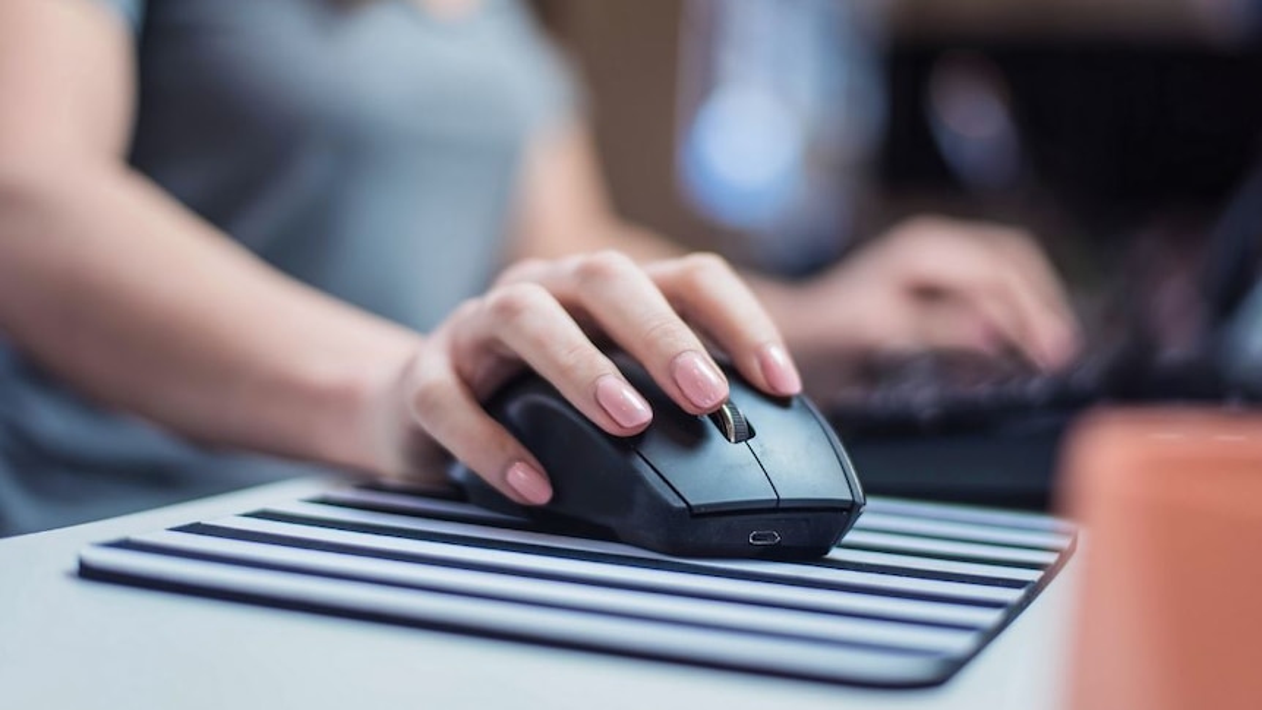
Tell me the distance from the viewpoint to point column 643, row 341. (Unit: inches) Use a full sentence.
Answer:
Point column 643, row 341 sits 20.5in from the camera.
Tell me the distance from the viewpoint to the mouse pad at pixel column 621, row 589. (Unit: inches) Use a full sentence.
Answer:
The mouse pad at pixel column 621, row 589 sits 17.8in from the camera.
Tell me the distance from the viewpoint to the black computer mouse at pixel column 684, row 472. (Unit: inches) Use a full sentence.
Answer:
The black computer mouse at pixel column 684, row 472 sits 19.6in from the camera.
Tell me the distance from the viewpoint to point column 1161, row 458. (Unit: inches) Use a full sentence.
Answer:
Point column 1161, row 458 sits 16.0in from the camera.
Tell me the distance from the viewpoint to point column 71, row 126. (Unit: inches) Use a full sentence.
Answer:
Point column 71, row 126 sits 27.6in from the camera.
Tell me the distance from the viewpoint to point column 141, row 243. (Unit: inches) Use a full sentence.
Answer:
Point column 141, row 243 sits 25.7in from the camera.
